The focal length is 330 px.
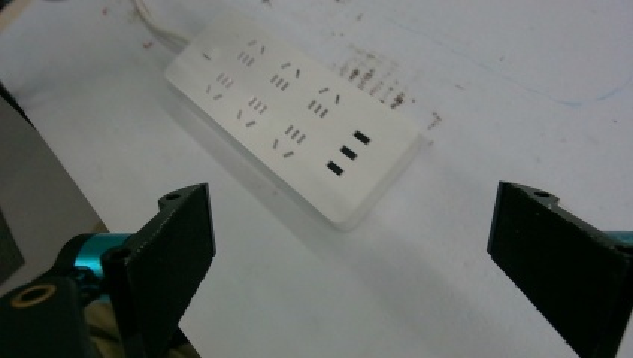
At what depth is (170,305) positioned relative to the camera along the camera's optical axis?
0.244 ft

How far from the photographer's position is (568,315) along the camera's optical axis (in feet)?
0.234

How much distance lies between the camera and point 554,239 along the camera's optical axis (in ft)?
0.246

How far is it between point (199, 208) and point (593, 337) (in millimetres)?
98

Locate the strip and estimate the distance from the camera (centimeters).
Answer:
[299, 112], 23.9 centimeters

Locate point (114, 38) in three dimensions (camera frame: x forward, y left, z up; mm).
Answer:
(363, 227, 159)

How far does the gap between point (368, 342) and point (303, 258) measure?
2.69 inches

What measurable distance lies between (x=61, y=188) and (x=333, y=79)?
0.342 meters

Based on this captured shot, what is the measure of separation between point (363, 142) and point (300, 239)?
0.083m

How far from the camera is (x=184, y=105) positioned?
1.003ft

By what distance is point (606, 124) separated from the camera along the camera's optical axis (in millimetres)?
215

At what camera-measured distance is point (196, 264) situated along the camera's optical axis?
89 mm

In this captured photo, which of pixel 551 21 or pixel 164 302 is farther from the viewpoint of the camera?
pixel 551 21

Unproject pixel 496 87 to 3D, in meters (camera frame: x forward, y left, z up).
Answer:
(0.241, -0.134, 0.068)

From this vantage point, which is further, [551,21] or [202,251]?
[551,21]

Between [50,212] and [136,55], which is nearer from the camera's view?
[136,55]

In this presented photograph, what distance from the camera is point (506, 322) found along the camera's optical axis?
0.192 meters

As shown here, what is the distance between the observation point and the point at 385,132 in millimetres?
218
